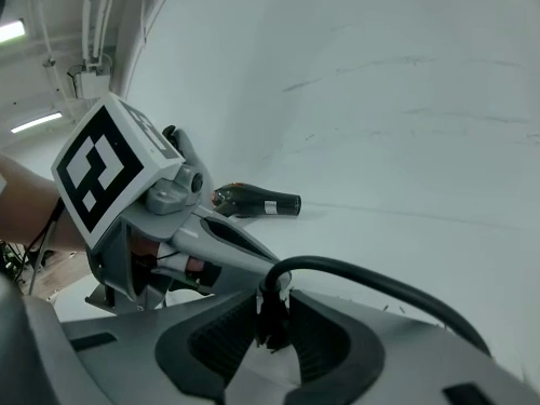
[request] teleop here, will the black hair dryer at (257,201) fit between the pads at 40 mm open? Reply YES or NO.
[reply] NO
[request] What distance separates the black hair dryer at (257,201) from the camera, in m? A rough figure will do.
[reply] 0.37
